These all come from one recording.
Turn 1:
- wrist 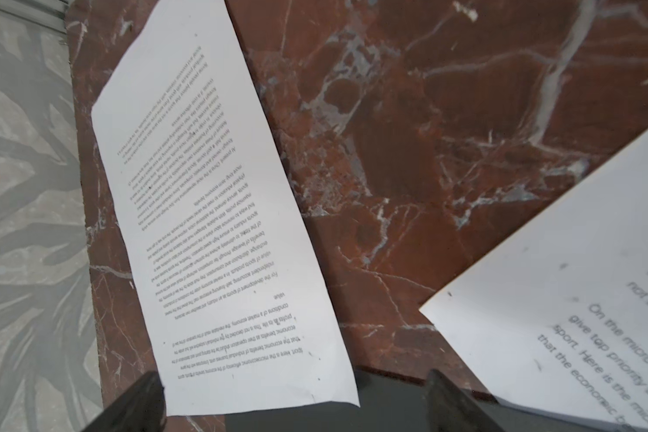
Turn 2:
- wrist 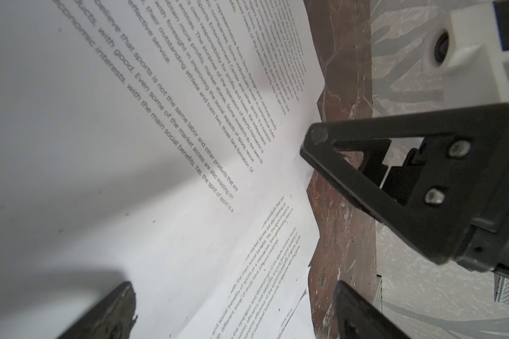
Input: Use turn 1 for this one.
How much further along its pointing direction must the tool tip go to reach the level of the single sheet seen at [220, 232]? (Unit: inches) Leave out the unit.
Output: 5.0
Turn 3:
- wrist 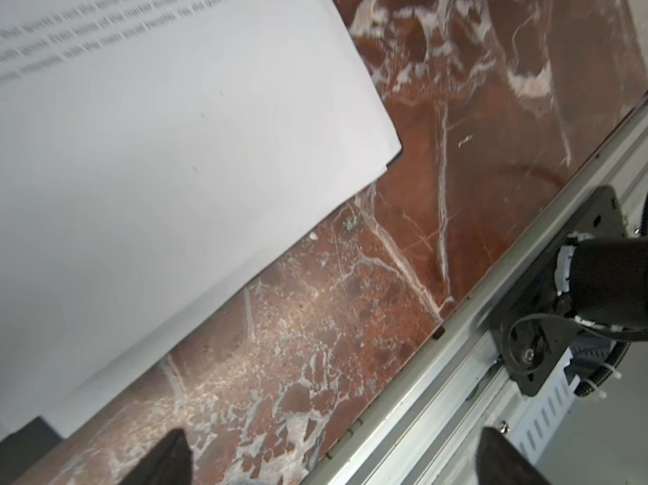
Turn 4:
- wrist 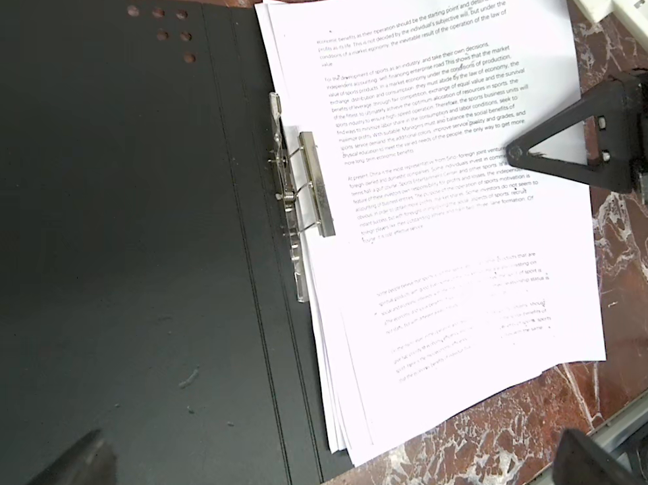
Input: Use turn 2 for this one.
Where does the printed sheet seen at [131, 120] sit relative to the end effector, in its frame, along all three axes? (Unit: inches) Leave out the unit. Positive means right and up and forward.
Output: (-1.8, 2.6, 1.3)
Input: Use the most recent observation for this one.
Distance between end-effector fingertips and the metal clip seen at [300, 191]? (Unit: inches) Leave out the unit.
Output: 8.5
